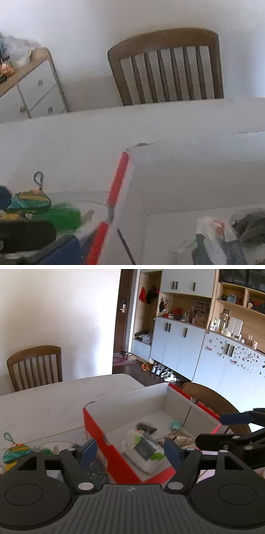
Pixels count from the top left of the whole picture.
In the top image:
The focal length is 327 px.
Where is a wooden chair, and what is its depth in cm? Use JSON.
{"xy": [166, 67], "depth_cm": 130.6}
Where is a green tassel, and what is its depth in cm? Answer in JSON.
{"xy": [63, 218], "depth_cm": 45.4}
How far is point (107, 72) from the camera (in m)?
1.41
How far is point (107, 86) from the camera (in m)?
1.45
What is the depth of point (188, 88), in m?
1.34
